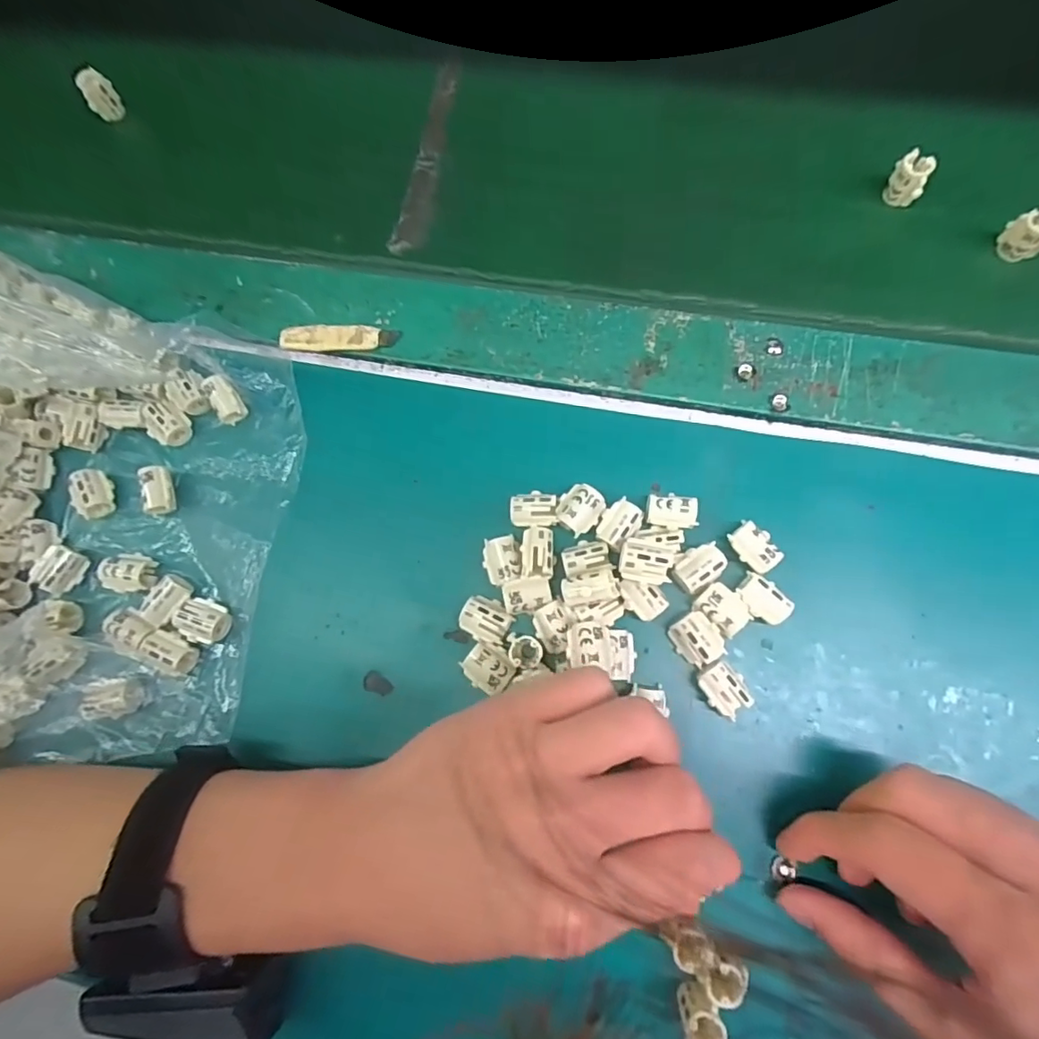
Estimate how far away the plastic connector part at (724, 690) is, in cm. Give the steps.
Edges: (705, 668), (735, 719)
Physical span across the line of sight ≈ 2.6 cm
Apparent span = √((735 - 705)² + (719 - 668)²) = 59 px
Focal length ≈ 550 px
Distance = focal length × physical span / apparent span = 550 × 2.6 / 59 = 24.2 cm
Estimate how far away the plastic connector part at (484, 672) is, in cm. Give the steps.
Edges: (468, 653), (509, 684)
Physical span across the line of sight ≈ 2.3 cm
Apparent span = √((509 - 468)² + (684 - 653)²) = 51 px
Distance = focal length × physical span / apparent span = 550 × 2.3 / 51 = 24.8 cm
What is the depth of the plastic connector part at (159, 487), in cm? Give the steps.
Edges: (157, 465), (157, 516)
Physical span across the line of sight ≈ 2.5 cm
Apparent span = 516 - 465 = 51 px
Distance = focal length × physical span / apparent span = 550 × 2.5 / 51 = 27.0 cm
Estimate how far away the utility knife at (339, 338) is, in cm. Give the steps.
Edges: (278, 338), (399, 338)
Physical span across the line of sight ≈ 6.3 cm
Apparent span = 399 - 278 = 121 px
Distance = focal length × physical span / apparent span = 550 × 6.3 / 121 = 28.6 cm
